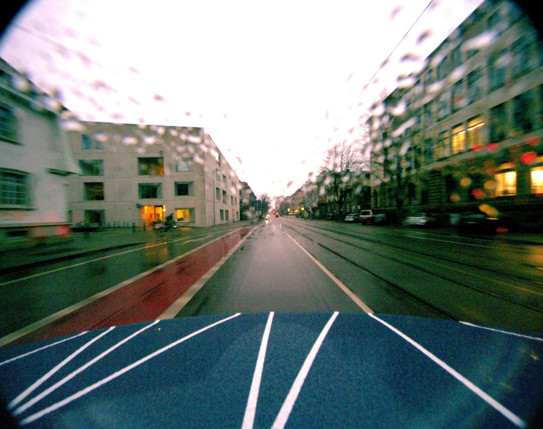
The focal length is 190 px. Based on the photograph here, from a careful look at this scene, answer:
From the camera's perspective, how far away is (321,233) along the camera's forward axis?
16.5m

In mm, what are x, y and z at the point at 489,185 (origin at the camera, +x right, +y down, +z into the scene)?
(19113, -2701, 16806)

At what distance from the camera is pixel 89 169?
2780 cm

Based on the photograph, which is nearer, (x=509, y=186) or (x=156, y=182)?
(x=509, y=186)

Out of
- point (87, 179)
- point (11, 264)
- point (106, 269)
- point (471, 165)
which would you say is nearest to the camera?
point (106, 269)

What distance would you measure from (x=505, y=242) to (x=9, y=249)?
2553cm

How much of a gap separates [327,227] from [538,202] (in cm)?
1620

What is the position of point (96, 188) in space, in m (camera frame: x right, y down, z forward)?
(-25.67, -4.09, 27.85)

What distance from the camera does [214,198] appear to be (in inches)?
1174

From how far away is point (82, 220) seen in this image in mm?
25864

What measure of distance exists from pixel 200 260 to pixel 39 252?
28.6 feet

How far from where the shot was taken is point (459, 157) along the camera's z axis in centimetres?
1934

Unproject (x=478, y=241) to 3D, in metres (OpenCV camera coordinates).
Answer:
(12.40, 1.49, 11.47)

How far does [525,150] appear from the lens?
47.2ft

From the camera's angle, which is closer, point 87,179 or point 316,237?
point 316,237

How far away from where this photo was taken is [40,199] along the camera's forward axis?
10378mm

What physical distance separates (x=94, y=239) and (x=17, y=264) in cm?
663

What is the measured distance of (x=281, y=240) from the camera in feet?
41.2

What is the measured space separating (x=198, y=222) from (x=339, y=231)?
721 inches

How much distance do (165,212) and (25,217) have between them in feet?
53.6

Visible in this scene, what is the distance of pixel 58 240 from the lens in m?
11.2

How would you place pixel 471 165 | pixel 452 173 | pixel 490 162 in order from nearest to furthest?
pixel 490 162
pixel 471 165
pixel 452 173

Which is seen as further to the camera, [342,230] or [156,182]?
[156,182]
